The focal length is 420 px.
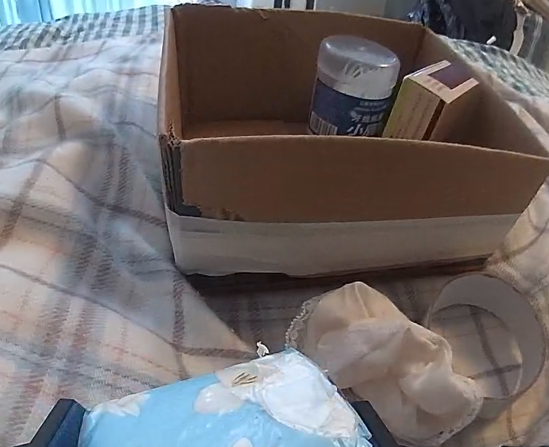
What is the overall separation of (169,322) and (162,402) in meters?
0.101

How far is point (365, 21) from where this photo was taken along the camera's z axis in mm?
313

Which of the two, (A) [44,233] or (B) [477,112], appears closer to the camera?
(A) [44,233]

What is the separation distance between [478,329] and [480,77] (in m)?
0.178

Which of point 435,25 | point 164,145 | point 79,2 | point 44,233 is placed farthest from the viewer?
point 79,2

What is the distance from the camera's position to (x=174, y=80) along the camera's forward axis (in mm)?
241

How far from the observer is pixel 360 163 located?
17.8 centimetres

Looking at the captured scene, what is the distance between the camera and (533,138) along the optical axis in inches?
8.77

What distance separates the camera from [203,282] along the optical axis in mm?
220

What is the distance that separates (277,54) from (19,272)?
0.254m

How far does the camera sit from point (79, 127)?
0.267 m

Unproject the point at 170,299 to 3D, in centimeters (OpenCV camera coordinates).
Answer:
(-5.3, 3.8, 20.6)

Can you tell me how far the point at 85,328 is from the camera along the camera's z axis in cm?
15.7

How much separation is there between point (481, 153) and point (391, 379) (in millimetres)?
117

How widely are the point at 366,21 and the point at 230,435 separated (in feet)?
1.075

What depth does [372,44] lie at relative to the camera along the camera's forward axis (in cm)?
31.0

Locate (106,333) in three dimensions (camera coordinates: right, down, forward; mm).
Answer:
(-71, 46, 161)

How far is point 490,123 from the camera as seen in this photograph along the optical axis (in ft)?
0.856

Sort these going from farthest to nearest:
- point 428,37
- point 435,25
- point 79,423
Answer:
point 435,25 > point 428,37 > point 79,423

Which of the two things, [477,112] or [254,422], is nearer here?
[254,422]

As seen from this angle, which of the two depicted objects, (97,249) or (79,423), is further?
(97,249)

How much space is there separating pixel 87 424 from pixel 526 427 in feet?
0.782

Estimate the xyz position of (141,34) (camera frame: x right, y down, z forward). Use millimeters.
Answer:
(-159, -252, 480)
